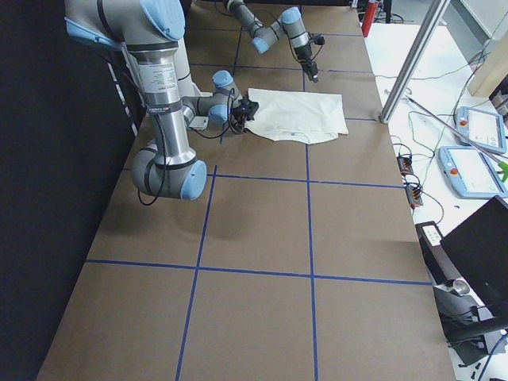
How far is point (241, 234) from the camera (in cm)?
109.4
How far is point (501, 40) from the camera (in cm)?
152.4
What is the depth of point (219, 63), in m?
1.72
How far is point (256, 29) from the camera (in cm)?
137.6
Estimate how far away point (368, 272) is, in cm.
101.3
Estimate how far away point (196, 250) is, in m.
1.06
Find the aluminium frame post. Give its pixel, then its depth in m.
(411, 65), 1.174 m
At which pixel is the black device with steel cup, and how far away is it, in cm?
(465, 321), 97.9 cm
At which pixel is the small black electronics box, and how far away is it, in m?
(404, 163), 1.380 m
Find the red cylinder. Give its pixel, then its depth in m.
(371, 12), 1.960 m
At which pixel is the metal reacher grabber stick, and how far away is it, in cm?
(505, 158), 144.7 cm
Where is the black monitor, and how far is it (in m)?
(477, 248), 0.874 m
